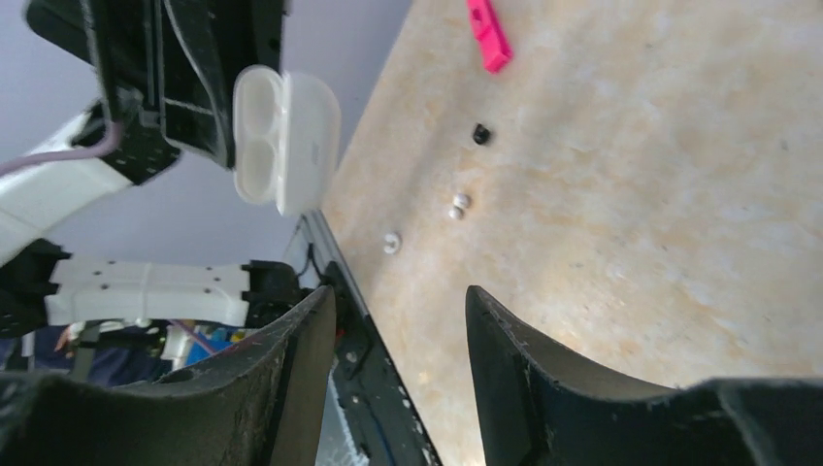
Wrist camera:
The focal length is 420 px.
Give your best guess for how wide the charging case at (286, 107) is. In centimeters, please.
Around 4.8 centimeters, I'd say.
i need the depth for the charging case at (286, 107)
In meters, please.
0.183 meters from the camera.
